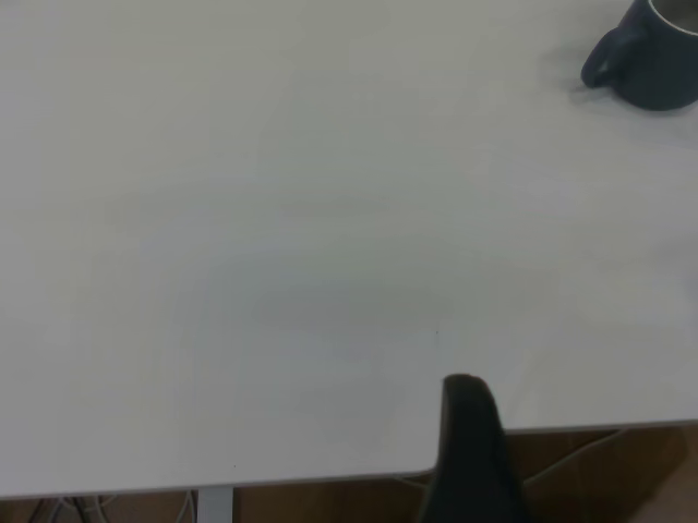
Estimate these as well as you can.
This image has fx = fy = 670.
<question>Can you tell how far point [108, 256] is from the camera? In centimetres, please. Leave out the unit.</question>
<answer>50.9</answer>
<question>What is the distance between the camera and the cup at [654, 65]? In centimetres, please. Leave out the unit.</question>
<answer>51.6</answer>
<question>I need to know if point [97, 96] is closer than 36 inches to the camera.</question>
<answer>Yep</answer>
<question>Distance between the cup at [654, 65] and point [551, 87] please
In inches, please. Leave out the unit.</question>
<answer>3.5</answer>
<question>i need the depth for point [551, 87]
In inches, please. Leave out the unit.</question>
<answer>22.9</answer>
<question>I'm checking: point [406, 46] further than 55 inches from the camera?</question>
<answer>Nope</answer>
